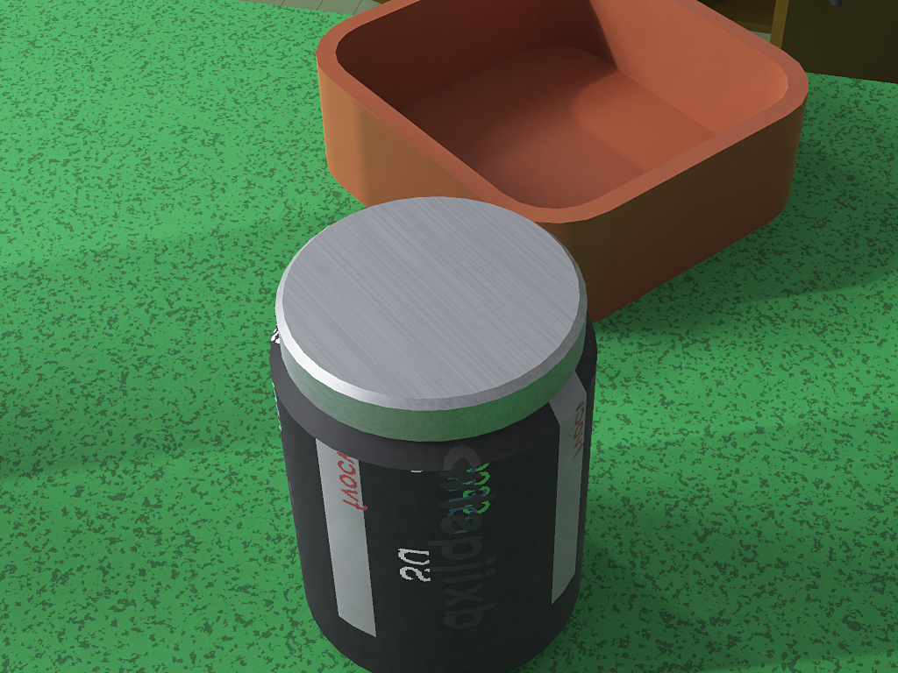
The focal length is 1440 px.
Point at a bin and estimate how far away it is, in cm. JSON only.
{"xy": [570, 123], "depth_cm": 61.8}
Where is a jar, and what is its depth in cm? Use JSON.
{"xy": [436, 433], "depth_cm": 34.6}
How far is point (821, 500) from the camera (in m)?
0.47
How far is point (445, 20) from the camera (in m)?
0.61
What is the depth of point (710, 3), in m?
1.79
